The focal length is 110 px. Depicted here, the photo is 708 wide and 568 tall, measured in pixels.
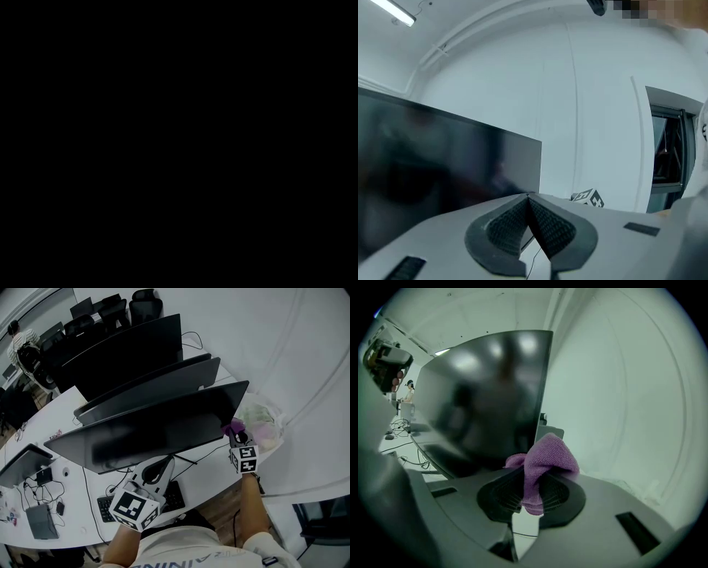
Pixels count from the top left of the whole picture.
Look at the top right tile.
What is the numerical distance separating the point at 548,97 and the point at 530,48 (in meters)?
0.731

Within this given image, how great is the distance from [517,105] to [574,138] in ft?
1.983

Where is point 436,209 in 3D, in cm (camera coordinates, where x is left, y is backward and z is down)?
(11.5, -8.9, 8.4)

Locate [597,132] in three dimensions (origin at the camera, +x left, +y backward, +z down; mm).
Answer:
(-488, -764, -53)

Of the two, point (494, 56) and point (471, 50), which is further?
point (471, 50)

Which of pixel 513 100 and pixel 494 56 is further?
pixel 494 56

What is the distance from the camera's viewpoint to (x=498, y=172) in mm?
190

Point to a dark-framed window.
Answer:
[665,155]

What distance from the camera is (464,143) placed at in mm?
134

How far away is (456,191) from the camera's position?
11.7 centimetres

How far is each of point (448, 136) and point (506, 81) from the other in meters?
1.195

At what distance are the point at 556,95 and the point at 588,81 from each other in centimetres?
30.9

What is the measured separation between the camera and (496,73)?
1165 millimetres

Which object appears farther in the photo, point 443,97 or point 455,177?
point 443,97

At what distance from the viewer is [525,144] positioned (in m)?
0.279

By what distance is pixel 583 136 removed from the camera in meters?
0.794

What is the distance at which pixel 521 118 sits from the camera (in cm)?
98.0

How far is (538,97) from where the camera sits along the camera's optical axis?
3.135ft
